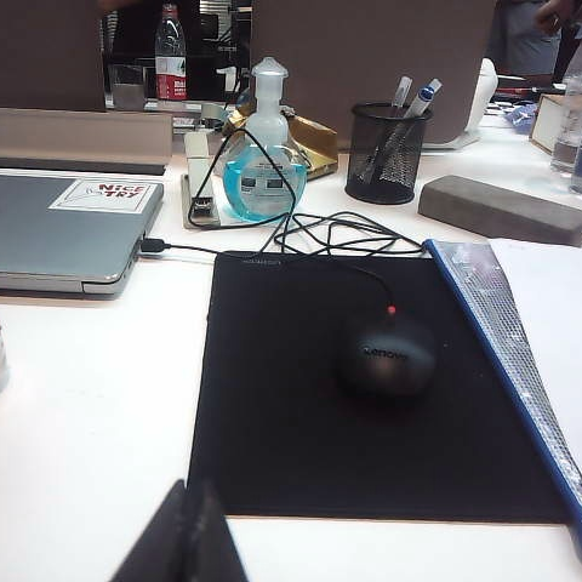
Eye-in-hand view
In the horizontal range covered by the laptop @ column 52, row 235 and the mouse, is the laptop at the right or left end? left
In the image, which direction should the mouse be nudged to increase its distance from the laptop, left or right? right
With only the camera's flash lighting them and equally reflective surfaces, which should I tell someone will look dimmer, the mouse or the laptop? the laptop
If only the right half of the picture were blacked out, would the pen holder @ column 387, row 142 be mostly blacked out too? yes
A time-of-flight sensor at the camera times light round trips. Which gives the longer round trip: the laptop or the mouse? the laptop
